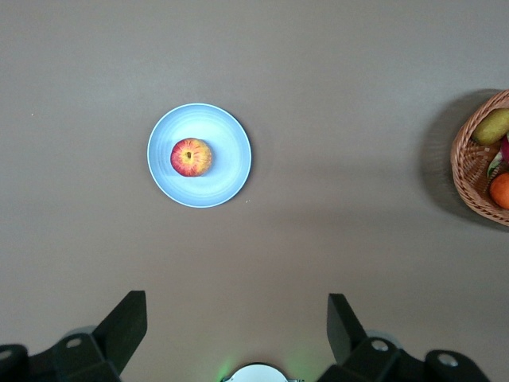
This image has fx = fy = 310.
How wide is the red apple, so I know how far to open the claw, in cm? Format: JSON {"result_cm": 7.4}
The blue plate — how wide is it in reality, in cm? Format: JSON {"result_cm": 19.9}
